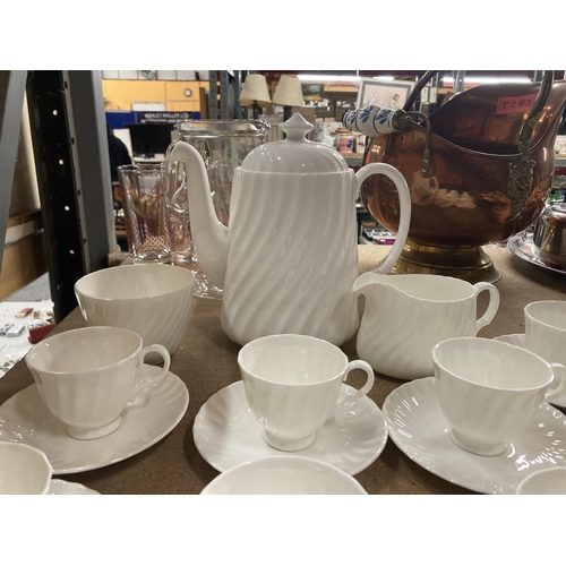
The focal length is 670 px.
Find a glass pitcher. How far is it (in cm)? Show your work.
Location: (221, 170)
Edge pixels: (196, 294), (228, 120)
Span in the image = sqrt((228 - 196)**2 + (294 - 120)**2) = 177 px
True span ~ 19.3 cm
Depth = focal length * true span / span in the image = 670 * 19.3 / 177 = 73.1 cm
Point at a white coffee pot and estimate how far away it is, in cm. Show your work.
Location: (285, 236)
Edge pixels: (281, 125), (301, 333)
Span in the image = sqrt((301 - 281)**2 + (333 - 125)**2) = 209 px
True span ~ 17.3 cm
Depth = focal length * true span / span in the image = 670 * 17.3 / 209 = 55.5 cm
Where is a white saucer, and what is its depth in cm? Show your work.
Location: (247, 443)
Edge pixels: (193, 429), (385, 438)
Span in the image = sqrt((385 - 193)**2 + (438 - 429)**2) = 192 px
True span ~ 13.3 cm
Depth = focal length * true span / span in the image = 670 * 13.3 / 192 = 46.4 cm
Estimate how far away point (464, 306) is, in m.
0.54
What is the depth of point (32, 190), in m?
0.75
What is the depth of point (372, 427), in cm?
46.5
